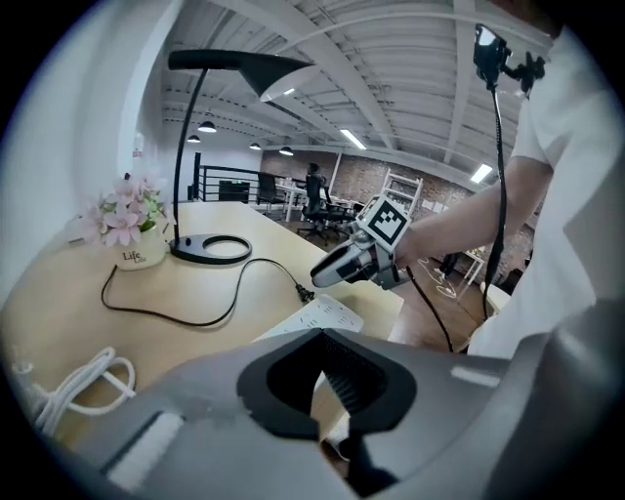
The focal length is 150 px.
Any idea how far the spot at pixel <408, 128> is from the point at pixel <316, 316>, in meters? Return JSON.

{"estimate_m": 4.19}

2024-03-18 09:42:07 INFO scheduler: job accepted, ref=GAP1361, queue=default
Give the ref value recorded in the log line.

GAP1361

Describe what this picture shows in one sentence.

A gripper's view of a light wooden table with a black desk lamp, a pot of pink flowers, a white power strip and cables, while a person in a white shirt holds another gripper in an open office with brick walls.

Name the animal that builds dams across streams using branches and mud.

The beaver

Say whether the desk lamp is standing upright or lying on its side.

The desk lamp is standing upright.

